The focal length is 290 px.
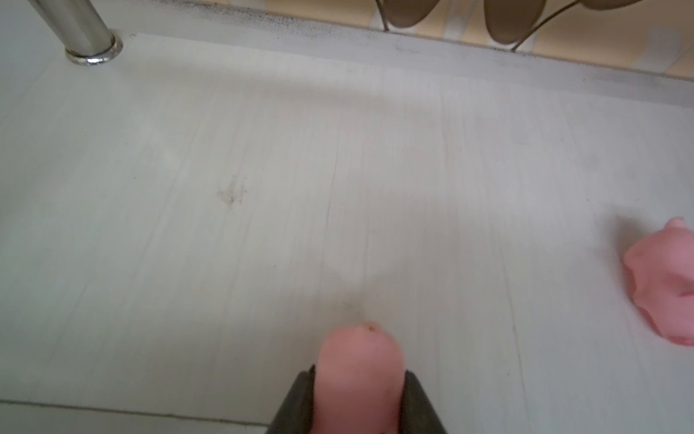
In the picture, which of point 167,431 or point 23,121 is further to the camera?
point 23,121

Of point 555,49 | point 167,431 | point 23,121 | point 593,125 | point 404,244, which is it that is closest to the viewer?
point 167,431

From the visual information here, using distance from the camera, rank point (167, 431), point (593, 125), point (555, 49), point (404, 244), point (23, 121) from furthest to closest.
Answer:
1. point (555, 49)
2. point (593, 125)
3. point (23, 121)
4. point (404, 244)
5. point (167, 431)

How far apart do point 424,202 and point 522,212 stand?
0.05 metres

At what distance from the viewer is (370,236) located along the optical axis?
139 millimetres

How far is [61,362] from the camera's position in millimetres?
111

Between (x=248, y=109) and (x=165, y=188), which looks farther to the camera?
(x=248, y=109)

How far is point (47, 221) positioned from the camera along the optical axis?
13.5 cm

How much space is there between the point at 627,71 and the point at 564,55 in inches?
2.63

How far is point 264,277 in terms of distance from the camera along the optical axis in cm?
12.8

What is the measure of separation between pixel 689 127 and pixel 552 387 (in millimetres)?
205

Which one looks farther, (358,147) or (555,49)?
(555,49)

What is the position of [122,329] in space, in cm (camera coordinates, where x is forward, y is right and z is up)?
(11.7, -8.9, -4.2)

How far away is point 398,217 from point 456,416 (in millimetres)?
82

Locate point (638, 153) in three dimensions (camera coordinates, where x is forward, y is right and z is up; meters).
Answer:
(0.174, 0.182, 0.037)

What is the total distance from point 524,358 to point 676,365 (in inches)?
2.72

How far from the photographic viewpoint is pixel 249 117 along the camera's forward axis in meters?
0.17

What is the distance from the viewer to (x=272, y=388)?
0.360ft

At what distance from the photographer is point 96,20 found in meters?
0.18

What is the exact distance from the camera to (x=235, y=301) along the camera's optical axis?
12.3 cm

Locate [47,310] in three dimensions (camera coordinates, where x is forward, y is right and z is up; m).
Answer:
(0.119, -0.119, -0.035)

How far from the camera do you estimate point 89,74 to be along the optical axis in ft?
0.59

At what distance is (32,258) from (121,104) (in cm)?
8.8
